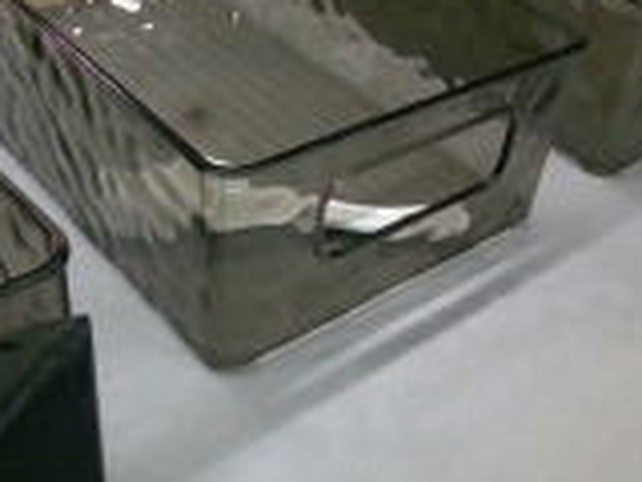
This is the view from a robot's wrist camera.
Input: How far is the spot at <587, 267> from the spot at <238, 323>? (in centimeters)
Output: 14.2 cm.
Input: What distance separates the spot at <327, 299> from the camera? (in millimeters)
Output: 281 mm.
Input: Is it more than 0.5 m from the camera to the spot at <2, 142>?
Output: No.
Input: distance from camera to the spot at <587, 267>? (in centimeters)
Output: 32.5 cm.
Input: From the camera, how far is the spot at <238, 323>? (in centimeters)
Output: 25.9 cm.
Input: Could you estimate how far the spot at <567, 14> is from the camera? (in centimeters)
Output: 35.4 cm.
